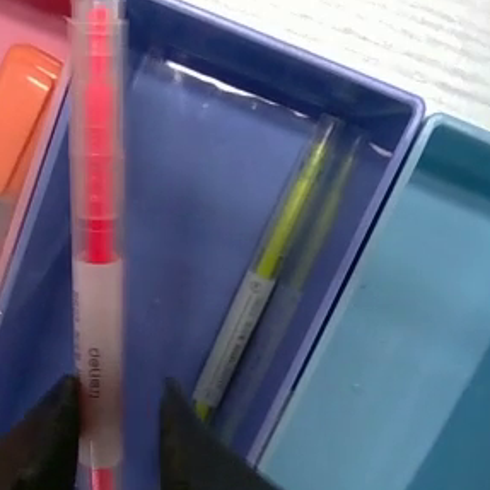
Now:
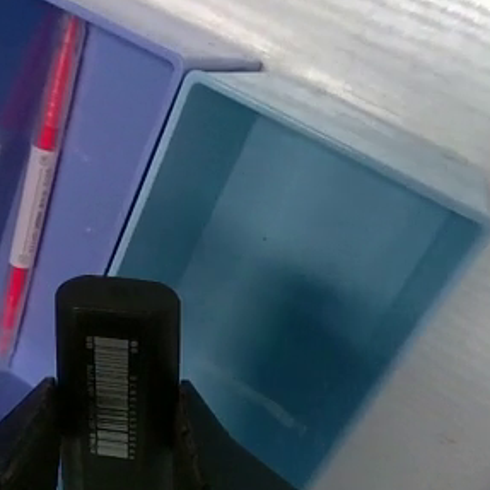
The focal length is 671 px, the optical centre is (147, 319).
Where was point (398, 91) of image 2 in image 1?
hidden
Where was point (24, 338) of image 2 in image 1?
hidden
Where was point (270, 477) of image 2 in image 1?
on the gripper
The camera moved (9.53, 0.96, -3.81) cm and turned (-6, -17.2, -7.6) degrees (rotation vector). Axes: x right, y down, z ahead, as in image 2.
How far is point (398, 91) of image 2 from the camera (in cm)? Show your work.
In image 1: hidden, so can't triangulate
Depth: about 19.8 cm
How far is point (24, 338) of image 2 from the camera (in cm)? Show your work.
In image 1: hidden, so can't triangulate
Depth: about 28.5 cm
